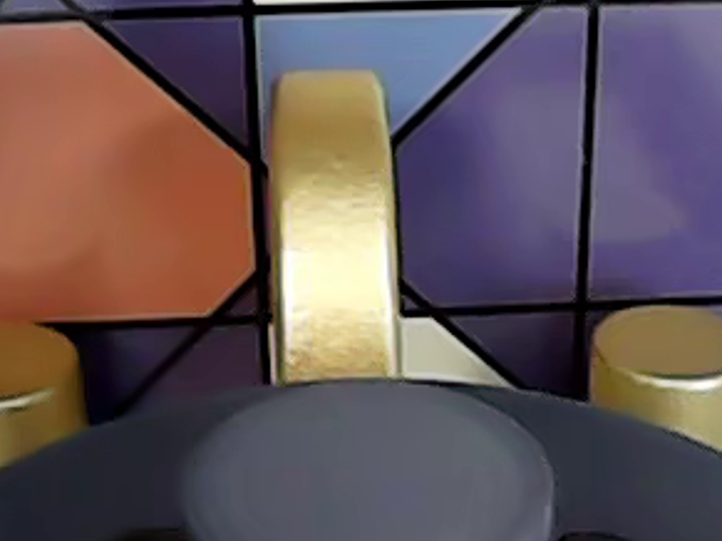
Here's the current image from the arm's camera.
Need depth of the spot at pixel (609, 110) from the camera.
approximately 0.278 m
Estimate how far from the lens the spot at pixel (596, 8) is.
approximately 0.269 m
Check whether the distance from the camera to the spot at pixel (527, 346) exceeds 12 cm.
yes
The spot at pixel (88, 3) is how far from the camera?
approximately 0.265 m
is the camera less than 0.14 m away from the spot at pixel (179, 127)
no
